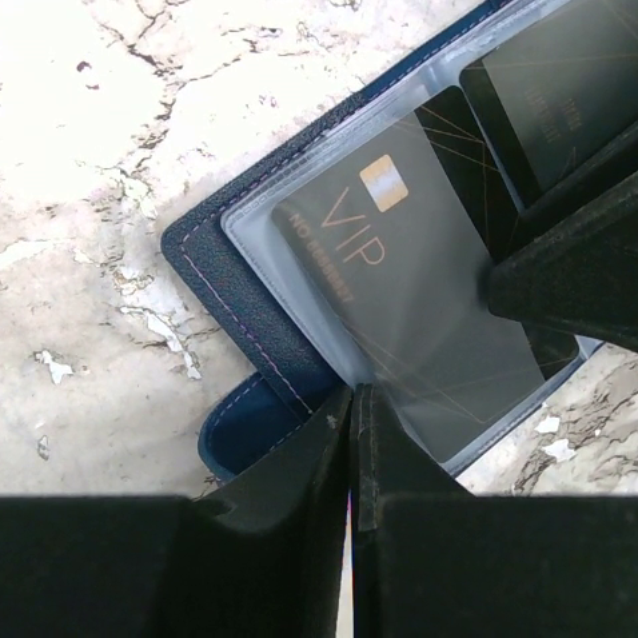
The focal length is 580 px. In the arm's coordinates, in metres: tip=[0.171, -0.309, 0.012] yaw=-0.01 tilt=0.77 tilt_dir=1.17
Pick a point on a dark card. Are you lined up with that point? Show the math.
Dark card: pixel (582, 71)
Going straight down, the gripper lands at: (345, 390)
Offset right in the image: about 0.059 m
Offset up in the image: about 0.083 m
Image right, in the arm's axes = (cos(yaw), sin(yaw)) = (cos(-0.01), sin(-0.01)) = (1.000, -0.010)
Image up, in the arm's axes = (-sin(yaw), cos(yaw)) = (0.010, 1.000)
Move = offset right * image right + offset up * image up = 0.059 * (1.000, -0.010) + 0.083 * (0.010, 1.000) = (0.060, 0.082) m
Goal = tip + move = (0.171, -0.309) + (0.060, 0.082) = (0.231, -0.227) m
Length of the move = sqrt(0.060^2 + 0.082^2) = 0.102 m
Lined up (within 0.02 m)? 0.102 >= 0.02, so no
